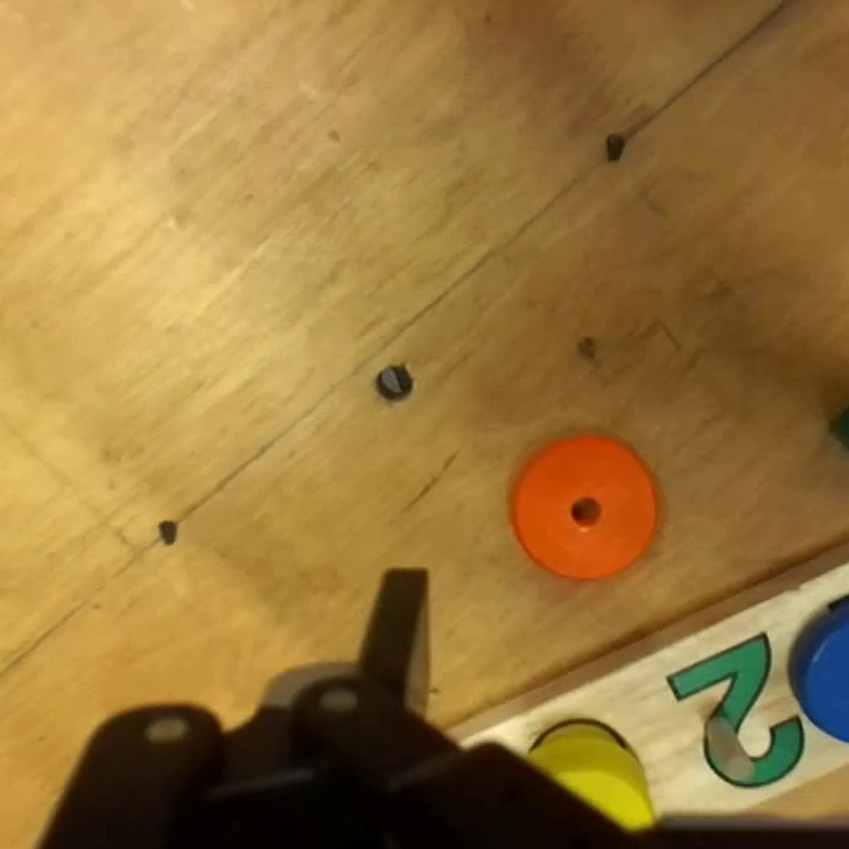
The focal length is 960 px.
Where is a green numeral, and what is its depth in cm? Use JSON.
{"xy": [742, 664], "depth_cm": 24.9}
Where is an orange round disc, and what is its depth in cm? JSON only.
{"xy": [584, 500], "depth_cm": 24.6}
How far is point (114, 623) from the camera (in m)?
0.254
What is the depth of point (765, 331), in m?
0.239
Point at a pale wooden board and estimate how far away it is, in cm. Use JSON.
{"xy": [613, 690], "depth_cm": 25.1}
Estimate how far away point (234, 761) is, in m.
0.111
